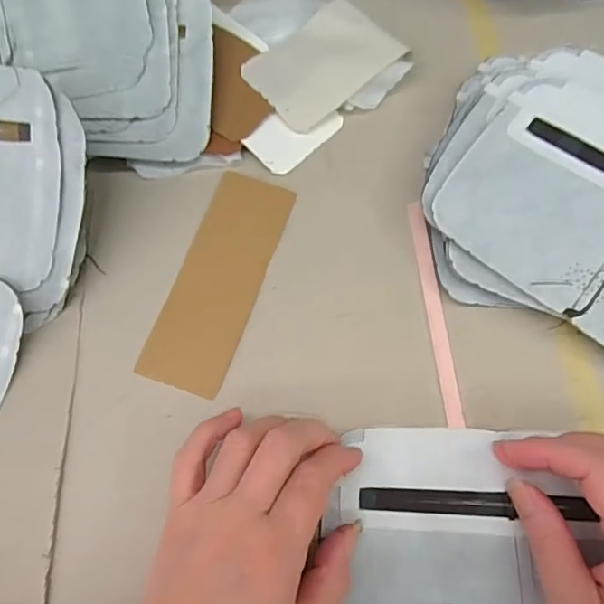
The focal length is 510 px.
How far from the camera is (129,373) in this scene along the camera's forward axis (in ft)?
0.988

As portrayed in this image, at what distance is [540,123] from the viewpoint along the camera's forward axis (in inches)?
12.57

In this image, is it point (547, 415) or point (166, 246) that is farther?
point (166, 246)

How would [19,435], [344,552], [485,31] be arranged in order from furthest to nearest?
[485,31] → [19,435] → [344,552]

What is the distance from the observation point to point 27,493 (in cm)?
27.2

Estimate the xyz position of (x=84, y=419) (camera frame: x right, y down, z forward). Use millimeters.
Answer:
(-123, 67, 290)

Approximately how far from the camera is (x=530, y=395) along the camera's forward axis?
0.983 ft

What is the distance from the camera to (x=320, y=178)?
34.9 cm

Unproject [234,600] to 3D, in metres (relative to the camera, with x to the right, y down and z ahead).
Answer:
(-0.028, 0.122, 0.212)

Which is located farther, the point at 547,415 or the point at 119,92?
the point at 119,92

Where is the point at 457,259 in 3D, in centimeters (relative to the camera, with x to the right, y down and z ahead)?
(9.3, -2.6, 31.0)

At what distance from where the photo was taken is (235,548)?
0.728 feet

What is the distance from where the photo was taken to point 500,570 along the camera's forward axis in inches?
10.57

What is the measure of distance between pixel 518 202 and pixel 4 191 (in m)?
0.306

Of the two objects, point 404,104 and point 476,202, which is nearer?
point 476,202

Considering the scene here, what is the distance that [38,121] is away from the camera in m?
0.288

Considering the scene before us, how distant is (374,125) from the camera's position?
363 millimetres

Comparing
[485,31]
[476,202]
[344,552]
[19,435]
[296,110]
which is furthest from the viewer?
[485,31]

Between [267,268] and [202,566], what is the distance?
0.559 feet

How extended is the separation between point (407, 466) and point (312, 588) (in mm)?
82

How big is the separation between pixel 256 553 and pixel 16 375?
17.6 centimetres

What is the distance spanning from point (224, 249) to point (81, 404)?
124 mm

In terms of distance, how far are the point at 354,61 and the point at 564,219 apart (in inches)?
7.04
